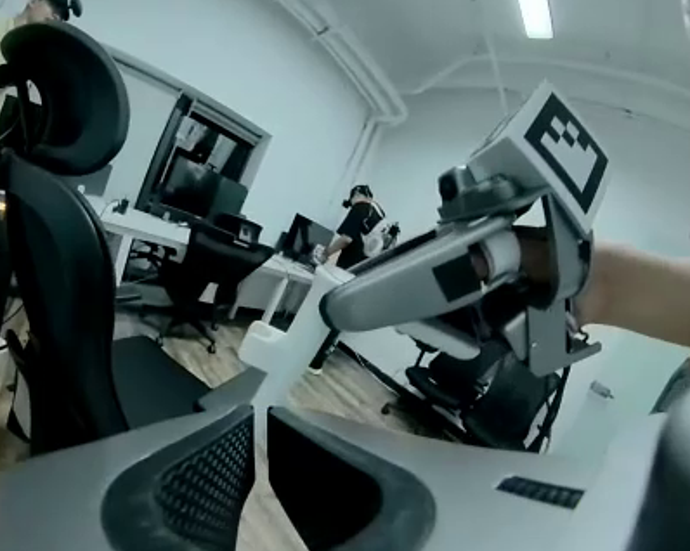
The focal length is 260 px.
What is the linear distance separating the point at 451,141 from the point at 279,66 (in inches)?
76.05

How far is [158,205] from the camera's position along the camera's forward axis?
145.5 centimetres

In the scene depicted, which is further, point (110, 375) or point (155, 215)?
point (155, 215)

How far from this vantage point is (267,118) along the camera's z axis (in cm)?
203.1

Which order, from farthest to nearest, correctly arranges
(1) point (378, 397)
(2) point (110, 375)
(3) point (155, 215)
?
(1) point (378, 397)
(3) point (155, 215)
(2) point (110, 375)

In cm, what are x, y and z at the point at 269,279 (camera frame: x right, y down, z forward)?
(-78.2, 4.6, 265.7)

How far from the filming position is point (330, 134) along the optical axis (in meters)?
2.626

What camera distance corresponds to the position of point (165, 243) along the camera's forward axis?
120.0cm

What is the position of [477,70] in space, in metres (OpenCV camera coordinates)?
(1.541, -2.140, 2.394)

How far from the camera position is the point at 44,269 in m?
0.134

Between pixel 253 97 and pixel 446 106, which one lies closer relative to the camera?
pixel 253 97

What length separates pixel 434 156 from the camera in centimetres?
284.3

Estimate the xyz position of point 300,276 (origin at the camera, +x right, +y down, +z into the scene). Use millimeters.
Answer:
(-356, 7, 2119)

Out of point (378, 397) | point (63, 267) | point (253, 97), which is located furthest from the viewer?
point (378, 397)

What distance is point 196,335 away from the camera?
5.776 ft

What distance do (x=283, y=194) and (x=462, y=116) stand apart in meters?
2.188

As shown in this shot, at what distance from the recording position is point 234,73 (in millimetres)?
1650

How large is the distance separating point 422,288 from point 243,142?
2.555m

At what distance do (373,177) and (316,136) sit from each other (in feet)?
3.116

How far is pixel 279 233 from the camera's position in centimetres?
258.5

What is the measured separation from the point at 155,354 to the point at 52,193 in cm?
84.6

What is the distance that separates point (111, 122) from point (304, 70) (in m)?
2.615

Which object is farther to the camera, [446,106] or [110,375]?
[446,106]
